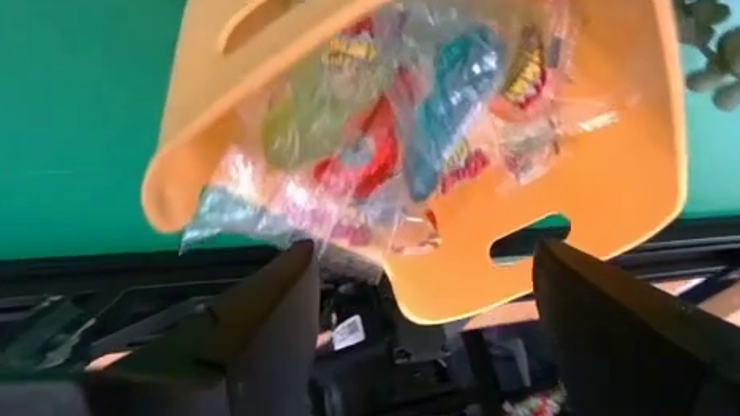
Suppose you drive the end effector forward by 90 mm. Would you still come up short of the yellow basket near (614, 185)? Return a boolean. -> false
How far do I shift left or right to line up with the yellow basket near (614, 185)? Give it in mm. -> 69 mm right
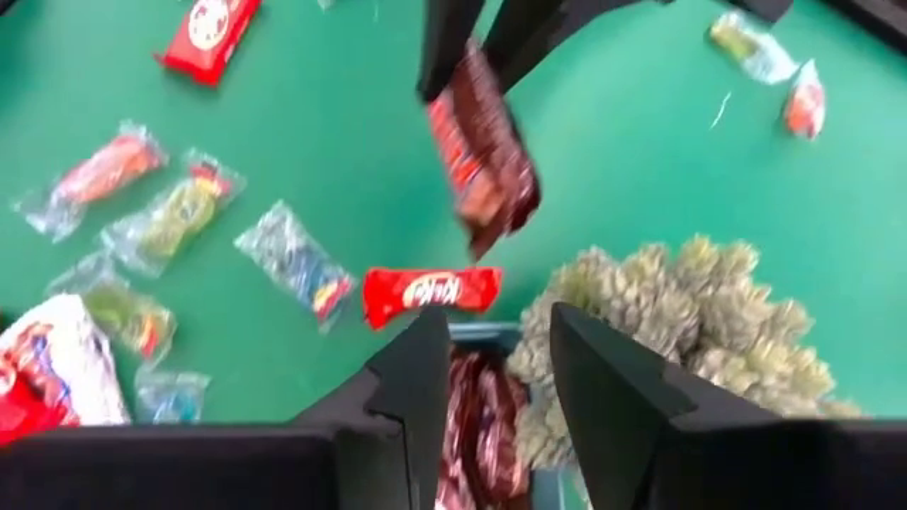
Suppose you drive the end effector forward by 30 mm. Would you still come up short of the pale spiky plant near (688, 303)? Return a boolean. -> true
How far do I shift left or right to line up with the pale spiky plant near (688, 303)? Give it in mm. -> 89 mm right
